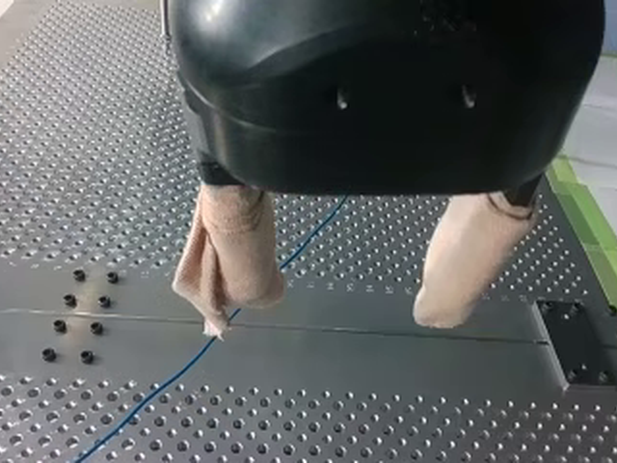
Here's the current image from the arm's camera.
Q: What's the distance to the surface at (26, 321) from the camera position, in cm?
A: 50.9 cm
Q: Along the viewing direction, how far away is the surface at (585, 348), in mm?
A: 549 mm
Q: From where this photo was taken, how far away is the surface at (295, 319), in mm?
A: 542 mm
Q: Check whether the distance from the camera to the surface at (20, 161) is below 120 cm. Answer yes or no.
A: yes
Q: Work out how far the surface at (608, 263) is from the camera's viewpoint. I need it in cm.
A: 64.7 cm
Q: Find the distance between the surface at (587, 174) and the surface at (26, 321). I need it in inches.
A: 27.1 in
